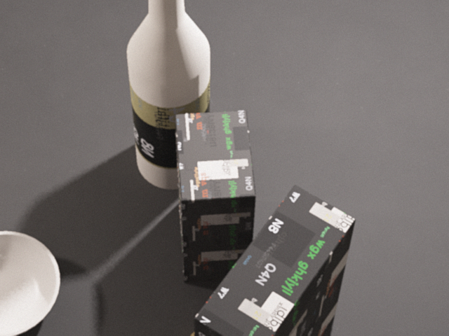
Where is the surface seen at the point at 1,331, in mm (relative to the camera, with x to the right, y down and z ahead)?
(-213, 156, 1144)

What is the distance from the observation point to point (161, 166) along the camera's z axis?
1206mm

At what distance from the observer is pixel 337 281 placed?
42.03 inches

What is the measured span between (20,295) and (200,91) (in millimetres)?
270

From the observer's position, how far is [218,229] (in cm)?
109.6

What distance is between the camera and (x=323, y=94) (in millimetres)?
1307

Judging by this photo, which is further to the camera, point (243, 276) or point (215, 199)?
point (215, 199)

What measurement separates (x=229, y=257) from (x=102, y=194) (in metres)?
0.170

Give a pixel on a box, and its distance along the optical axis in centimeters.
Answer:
[214,192], 105.1 centimeters

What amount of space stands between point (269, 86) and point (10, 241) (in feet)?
1.093

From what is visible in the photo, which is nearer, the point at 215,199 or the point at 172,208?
the point at 215,199

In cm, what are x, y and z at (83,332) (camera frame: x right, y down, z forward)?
(-13.6, 15.9, 115.6)

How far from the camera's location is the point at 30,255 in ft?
3.875

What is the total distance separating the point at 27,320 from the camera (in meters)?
1.153

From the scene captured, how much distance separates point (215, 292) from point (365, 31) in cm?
50.3

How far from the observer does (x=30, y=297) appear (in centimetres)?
117.1

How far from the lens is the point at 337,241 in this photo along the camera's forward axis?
0.977m

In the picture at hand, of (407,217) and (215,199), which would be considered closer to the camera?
(215,199)
